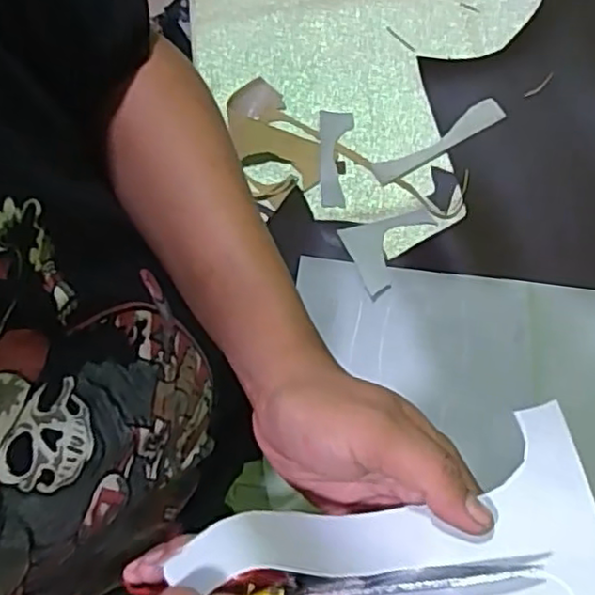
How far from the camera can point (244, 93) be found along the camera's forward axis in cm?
75.0

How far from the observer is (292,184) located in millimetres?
731

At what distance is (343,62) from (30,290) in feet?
1.783

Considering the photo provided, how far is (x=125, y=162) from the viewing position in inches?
15.51

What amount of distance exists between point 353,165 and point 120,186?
378 millimetres

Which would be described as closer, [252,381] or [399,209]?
[252,381]

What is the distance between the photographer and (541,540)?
295 millimetres

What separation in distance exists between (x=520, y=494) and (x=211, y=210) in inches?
8.38

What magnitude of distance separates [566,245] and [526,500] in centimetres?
44.2

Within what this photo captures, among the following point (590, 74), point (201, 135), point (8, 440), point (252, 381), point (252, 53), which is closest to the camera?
point (8, 440)

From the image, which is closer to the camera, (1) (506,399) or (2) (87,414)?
(2) (87,414)

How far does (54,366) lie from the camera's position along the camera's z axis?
0.326 m

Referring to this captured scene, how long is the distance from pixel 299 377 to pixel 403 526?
83mm

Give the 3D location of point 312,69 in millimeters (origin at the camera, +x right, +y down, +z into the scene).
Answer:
(18, -263, 747)

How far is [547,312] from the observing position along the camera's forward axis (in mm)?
682

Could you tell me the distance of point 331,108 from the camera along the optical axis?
73.9 cm

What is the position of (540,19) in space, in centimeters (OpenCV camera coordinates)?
(27.3, -31.3, 69.8)

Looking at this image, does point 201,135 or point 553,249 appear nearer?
point 201,135

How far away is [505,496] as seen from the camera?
12.10 inches

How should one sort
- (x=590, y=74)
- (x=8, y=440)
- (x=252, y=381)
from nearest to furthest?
(x=8, y=440)
(x=252, y=381)
(x=590, y=74)

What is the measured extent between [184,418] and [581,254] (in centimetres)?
46.0

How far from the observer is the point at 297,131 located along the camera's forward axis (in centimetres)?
74.0

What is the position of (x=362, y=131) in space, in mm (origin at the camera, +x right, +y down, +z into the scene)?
(74, -188, 733)
